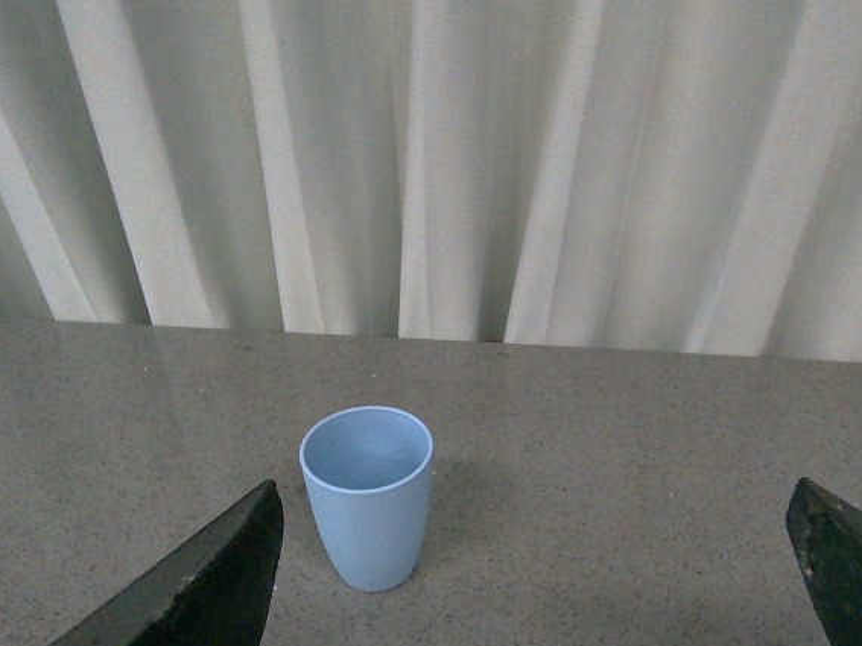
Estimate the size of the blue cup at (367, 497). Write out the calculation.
Real span ≈ 12.0 cm
Edges: (367, 406), (367, 592)
Span in the image = 592 - 406 = 186 px
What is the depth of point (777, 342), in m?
0.687
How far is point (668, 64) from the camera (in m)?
0.523
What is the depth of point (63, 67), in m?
0.571
